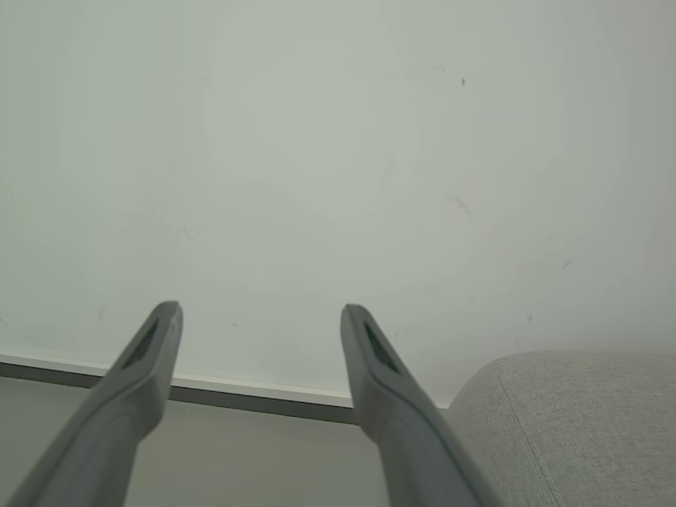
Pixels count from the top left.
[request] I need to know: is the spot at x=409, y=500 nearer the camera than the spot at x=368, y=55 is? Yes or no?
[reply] Yes
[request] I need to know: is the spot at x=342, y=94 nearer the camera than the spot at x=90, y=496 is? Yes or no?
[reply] No
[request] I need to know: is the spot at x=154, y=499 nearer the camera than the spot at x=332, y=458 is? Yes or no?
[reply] Yes
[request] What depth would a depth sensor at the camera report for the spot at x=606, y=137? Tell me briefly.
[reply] The scene depth at the spot at x=606, y=137 is 0.594 m.
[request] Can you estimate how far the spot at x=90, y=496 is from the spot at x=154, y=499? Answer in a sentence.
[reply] The distance from the spot at x=154, y=499 to the spot at x=90, y=496 is 0.691 m.
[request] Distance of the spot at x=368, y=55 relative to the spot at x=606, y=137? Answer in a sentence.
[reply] Taking depth into account, the spot at x=606, y=137 and the spot at x=368, y=55 are 0.327 m apart.
